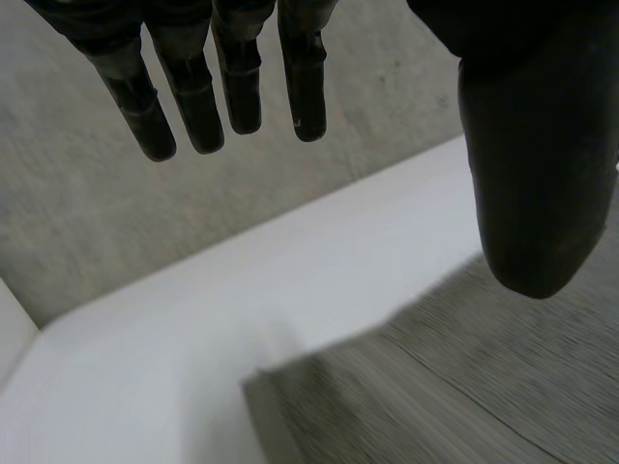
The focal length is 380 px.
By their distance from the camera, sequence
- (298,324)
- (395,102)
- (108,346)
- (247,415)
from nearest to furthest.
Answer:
(247,415) → (298,324) → (108,346) → (395,102)

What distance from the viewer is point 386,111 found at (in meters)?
0.682

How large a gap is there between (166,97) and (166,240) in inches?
8.56

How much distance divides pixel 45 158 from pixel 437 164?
23.13 inches

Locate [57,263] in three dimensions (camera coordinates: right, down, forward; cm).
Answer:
(-37.5, 4.2, 55.8)

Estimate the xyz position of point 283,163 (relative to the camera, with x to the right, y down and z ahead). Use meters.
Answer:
(-0.045, -0.120, 0.640)

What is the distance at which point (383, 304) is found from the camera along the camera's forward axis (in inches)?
12.90

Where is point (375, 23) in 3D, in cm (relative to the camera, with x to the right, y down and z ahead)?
(11.0, -35.7, 63.6)

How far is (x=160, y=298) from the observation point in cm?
50.7

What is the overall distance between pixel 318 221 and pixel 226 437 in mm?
359

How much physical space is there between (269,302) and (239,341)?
2.41 inches

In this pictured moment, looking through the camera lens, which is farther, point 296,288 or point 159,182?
point 159,182

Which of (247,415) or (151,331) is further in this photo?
(151,331)

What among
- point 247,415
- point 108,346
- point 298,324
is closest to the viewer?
point 247,415

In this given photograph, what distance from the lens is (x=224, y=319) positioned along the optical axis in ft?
1.302

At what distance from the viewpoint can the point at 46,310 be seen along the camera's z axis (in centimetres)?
56.7

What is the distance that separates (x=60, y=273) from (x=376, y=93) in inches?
23.15

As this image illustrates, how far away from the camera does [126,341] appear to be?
422 millimetres

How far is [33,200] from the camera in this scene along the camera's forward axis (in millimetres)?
530

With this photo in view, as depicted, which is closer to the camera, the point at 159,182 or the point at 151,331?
the point at 151,331

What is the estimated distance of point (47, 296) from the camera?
0.564 meters

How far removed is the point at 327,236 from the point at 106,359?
0.956 feet

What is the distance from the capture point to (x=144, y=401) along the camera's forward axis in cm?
31.1
